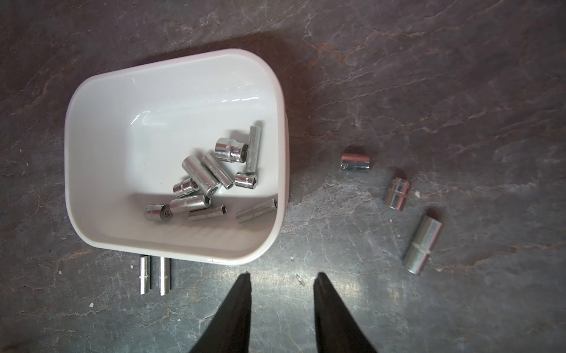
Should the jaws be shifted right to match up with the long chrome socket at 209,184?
no
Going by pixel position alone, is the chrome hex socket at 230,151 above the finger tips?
yes
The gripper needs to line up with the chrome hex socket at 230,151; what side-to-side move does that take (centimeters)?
5cm left
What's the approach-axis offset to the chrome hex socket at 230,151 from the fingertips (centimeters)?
~13cm
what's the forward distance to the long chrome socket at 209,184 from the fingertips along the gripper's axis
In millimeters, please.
~125mm
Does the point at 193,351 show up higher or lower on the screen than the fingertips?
lower
